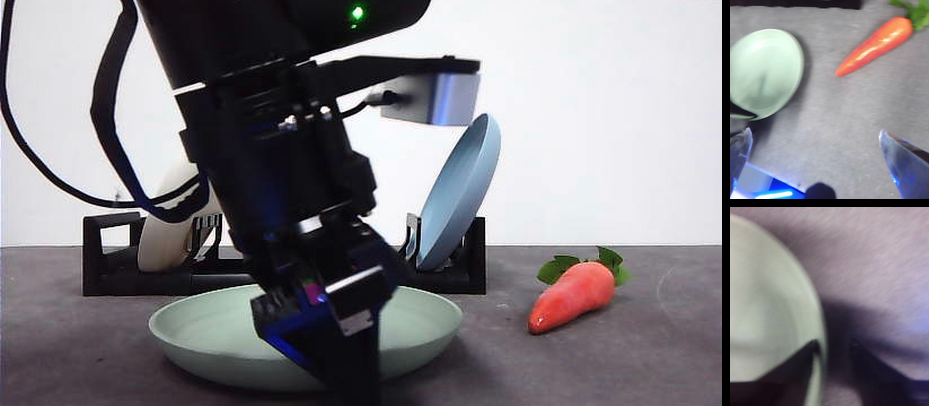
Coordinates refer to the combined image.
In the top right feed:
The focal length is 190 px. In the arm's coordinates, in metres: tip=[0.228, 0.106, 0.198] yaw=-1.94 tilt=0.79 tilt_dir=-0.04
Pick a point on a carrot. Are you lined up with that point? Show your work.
Carrot: pixel (876, 41)
Spot straight below the gripper: (851, 155)
Offset right in the picture ≈ 0.055 m
Offset up in the picture ≈ 0.176 m
Picture right, in the arm's axes = (cos(yaw), sin(yaw)) = (cos(-1.94), sin(-1.94)) = (-0.361, -0.933)
Picture up, in the arm's axes = (-sin(yaw), cos(yaw)) = (0.933, -0.361)
Move = offset right × picture right + offset up × picture up = 0.055 × (-0.361, -0.933) + 0.176 × (0.933, -0.361) = (0.144, -0.115) m
Goal = tip + move = (0.228, 0.106) + (0.144, -0.115) = (0.372, -0.009) m
Length of the move = √(0.144² + (-0.115)²) = 0.184 m
Lined up (within 0.02 m)? 0.184 ≥ 0.02, so no
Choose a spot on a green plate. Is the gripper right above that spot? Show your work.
Green plate: pixel (760, 70)
Spot straight below the gripper: (851, 155)
Offset right in the picture ≈ -0.188 m
Offset up in the picture ≈ 0.179 m
Picture right, in the arm's axes = (cos(yaw), sin(yaw)) = (cos(-1.94), sin(-1.94)) = (-0.361, -0.933)
Picture up, in the arm's axes = (-sin(yaw), cos(yaw)) = (0.933, -0.361)
Move = offset right × picture right + offset up × picture up = -0.188 × (-0.361, -0.933) + 0.179 × (0.933, -0.361) = (0.235, 0.111) m
Goal = tip + move = (0.228, 0.106) + (0.235, 0.111) = (0.463, 0.217) m
Length of the move = √(0.235² + 0.111²) = 0.260 m
Lined up (within 0.02 m)? 0.260 ≥ 0.02, so no
